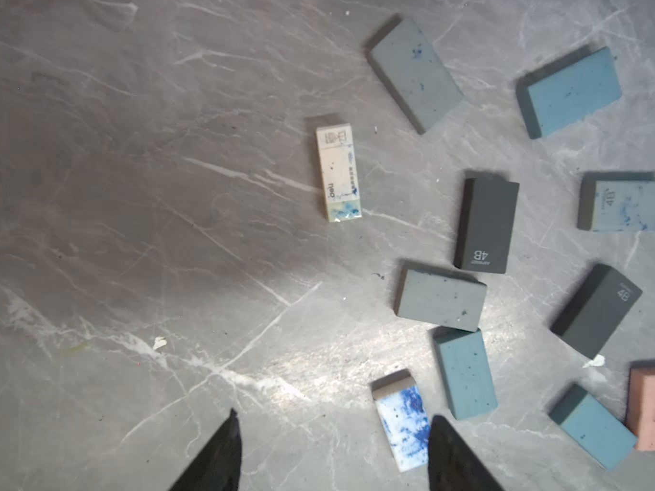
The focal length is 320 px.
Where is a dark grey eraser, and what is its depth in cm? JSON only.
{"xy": [489, 194], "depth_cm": 16.3}
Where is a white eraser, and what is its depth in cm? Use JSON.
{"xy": [336, 140], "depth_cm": 15.2}
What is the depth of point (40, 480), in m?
0.177
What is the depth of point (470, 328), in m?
0.172
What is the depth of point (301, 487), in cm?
18.8
